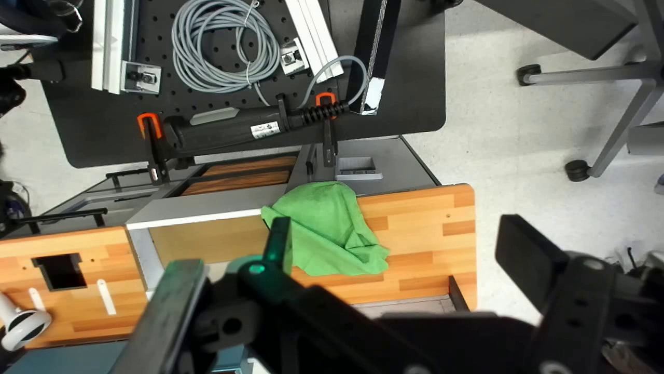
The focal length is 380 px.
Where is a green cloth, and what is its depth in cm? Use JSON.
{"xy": [337, 248], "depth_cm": 73.9}
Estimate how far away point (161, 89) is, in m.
0.57
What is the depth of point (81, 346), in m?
0.88
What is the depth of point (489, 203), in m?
1.35
